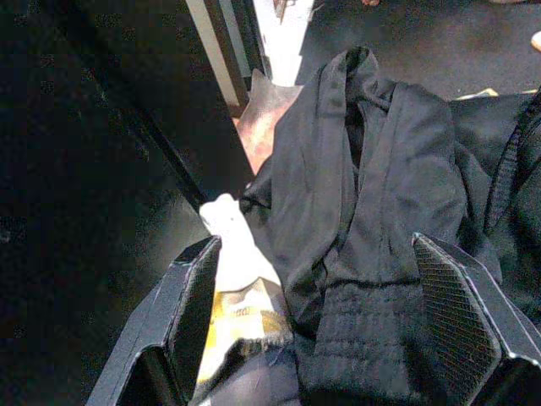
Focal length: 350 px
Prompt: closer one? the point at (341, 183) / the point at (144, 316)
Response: The point at (144, 316)

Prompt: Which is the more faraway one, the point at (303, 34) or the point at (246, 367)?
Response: The point at (303, 34)

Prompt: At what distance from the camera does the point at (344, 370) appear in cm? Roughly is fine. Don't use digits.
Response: Thirteen centimetres

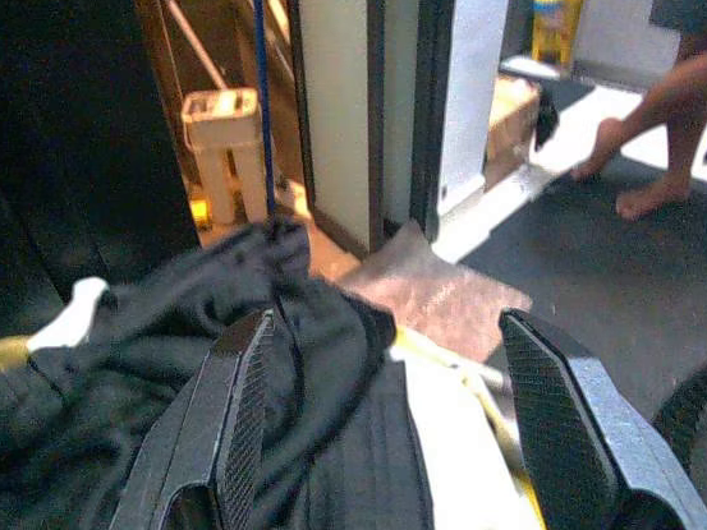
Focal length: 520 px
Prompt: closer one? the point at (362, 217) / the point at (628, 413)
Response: The point at (628, 413)

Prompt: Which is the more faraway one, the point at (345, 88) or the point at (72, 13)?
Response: The point at (345, 88)

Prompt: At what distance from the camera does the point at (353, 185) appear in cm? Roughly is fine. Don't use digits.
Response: One hundred four centimetres

